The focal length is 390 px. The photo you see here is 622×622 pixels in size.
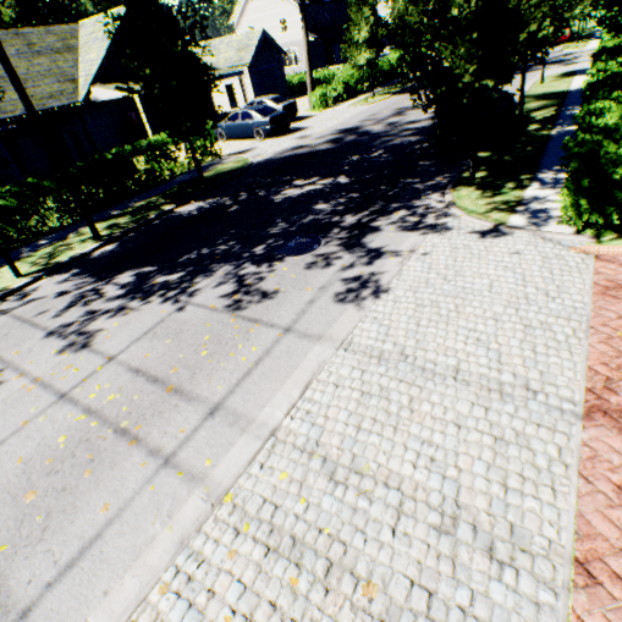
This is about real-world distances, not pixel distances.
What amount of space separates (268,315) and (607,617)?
571 cm

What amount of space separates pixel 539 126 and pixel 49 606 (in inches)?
687

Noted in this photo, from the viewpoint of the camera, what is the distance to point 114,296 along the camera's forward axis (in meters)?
9.20

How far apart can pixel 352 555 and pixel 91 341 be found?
6.36 metres

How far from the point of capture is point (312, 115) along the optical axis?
82.9 feet

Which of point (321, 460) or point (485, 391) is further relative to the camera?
point (485, 391)

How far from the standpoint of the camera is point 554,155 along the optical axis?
11.1 meters

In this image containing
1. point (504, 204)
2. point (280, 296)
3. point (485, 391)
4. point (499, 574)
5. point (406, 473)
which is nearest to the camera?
point (499, 574)

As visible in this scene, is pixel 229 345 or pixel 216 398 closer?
pixel 216 398

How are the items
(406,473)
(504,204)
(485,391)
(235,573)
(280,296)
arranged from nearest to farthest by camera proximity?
(235,573)
(406,473)
(485,391)
(280,296)
(504,204)

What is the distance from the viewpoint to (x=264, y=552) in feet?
13.2

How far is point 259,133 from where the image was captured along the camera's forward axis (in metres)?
20.7

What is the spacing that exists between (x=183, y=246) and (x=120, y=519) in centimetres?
760

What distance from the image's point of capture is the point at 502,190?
32.0ft

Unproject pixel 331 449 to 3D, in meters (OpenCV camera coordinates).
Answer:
(0.26, 1.62, 4.77)

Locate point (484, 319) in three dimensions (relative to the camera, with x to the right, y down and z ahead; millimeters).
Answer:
(2729, 117, 6048)

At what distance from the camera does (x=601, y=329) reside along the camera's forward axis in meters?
5.45

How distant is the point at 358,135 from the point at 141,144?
9.71m

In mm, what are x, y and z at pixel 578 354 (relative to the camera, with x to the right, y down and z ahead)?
(3630, 581, 5206)

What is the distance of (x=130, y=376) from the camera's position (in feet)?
22.0

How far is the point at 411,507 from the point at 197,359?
4106 mm

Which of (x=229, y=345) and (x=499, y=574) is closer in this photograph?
(x=499, y=574)

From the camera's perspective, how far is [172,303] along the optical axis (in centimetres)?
840
